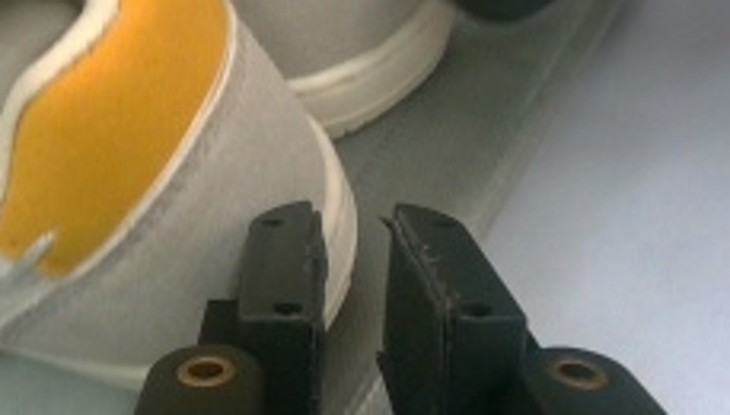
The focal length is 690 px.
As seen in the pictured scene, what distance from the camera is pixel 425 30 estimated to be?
0.144 meters

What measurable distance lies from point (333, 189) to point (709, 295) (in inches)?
2.76

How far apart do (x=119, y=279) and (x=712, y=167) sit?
11.2 centimetres

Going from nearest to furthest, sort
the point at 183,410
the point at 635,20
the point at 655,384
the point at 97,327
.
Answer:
the point at 183,410
the point at 97,327
the point at 655,384
the point at 635,20

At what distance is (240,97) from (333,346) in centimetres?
5.3

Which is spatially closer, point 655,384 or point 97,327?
point 97,327

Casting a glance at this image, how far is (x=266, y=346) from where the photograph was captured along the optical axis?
0.229ft

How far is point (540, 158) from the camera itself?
14.6 cm

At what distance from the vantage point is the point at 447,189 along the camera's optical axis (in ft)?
0.458

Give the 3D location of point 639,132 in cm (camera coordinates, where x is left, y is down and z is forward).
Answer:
(-5.4, -1.5, 14.5)

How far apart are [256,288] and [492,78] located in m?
0.093

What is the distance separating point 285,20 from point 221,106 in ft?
0.161

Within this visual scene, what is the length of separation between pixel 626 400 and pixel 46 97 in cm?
6.5

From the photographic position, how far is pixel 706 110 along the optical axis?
146 mm

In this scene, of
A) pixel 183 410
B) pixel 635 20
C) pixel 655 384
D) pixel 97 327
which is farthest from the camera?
pixel 635 20

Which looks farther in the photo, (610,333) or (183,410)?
(610,333)

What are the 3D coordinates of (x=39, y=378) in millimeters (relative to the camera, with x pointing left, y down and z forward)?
(67, 35, 135)

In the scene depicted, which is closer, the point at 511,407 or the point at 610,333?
the point at 511,407

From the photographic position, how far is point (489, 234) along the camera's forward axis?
13.9 centimetres

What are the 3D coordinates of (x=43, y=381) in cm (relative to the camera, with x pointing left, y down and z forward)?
(6.6, 3.6, 13.4)

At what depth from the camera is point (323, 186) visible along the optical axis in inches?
4.17

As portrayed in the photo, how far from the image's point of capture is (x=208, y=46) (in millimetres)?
82

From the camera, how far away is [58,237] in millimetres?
82
